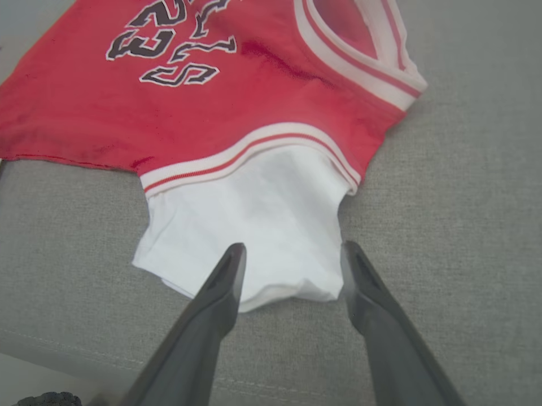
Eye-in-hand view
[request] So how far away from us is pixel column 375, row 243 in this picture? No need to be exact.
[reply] From the lens, pixel column 375, row 243 is about 0.14 m away.
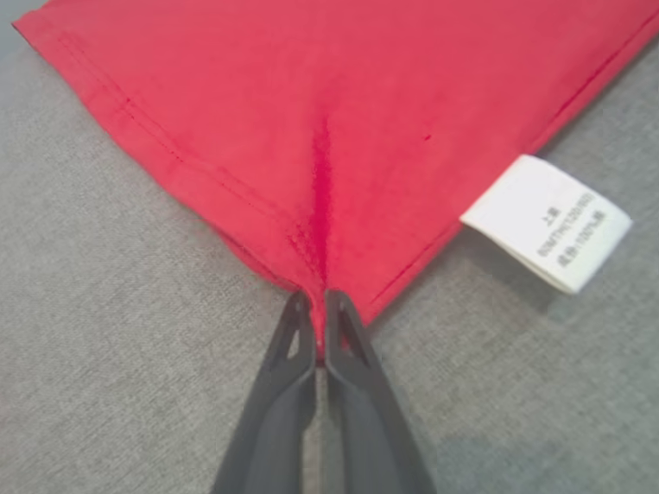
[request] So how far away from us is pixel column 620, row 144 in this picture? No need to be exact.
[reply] From the lens, pixel column 620, row 144 is about 0.13 m away.
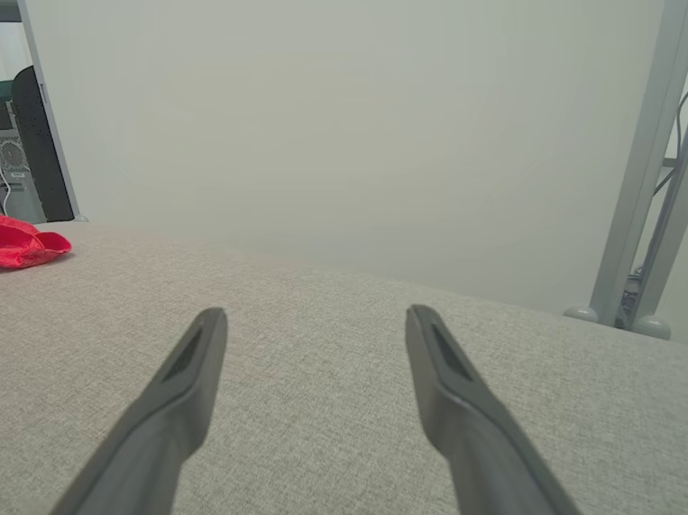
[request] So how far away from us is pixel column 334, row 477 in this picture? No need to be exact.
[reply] From the lens, pixel column 334, row 477 is about 0.17 m away.
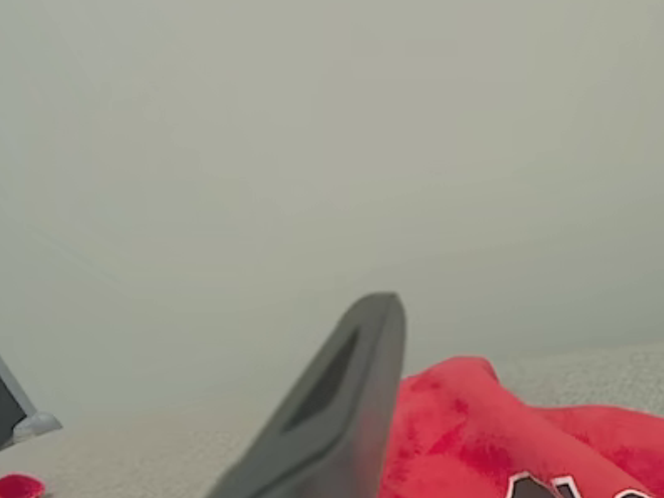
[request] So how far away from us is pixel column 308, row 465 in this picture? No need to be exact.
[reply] From the lens, pixel column 308, row 465 is about 0.08 m away.
